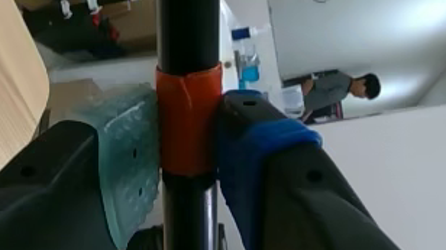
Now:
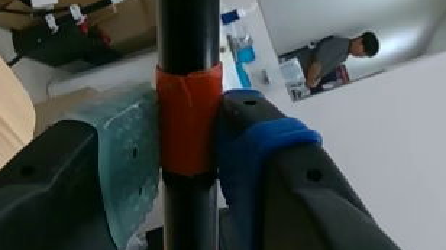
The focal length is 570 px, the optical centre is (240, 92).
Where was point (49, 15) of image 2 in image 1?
[65, 0]
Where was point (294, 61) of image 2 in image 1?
[297, 88]
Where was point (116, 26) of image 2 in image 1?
[127, 23]
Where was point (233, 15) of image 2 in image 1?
[245, 32]
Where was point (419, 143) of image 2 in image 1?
[407, 190]
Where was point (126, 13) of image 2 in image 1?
[139, 12]
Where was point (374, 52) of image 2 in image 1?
[374, 95]
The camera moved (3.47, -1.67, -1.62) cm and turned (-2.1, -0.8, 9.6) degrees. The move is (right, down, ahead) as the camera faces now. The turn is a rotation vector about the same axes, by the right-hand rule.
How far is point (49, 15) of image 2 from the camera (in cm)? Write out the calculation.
In image 1: (65, 0)
Lens distortion: small
Without the rotation = (65, 0) rotated by (2.1, 0.8, -9.6) degrees = (58, 9)
Parallax in x = 58 − 49 = 9 px, too small to triangulate
Depth by eye ≈ 191.9 cm
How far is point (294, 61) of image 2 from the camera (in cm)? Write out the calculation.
In image 1: (297, 88)
Lens distortion: small
Without the rotation = (297, 88) rotated by (2.1, 0.8, -9.6) degrees = (302, 57)
Parallax in x = 302 − 294 = 8 px, too small to triangulate
Depth by eye ≈ 264.1 cm
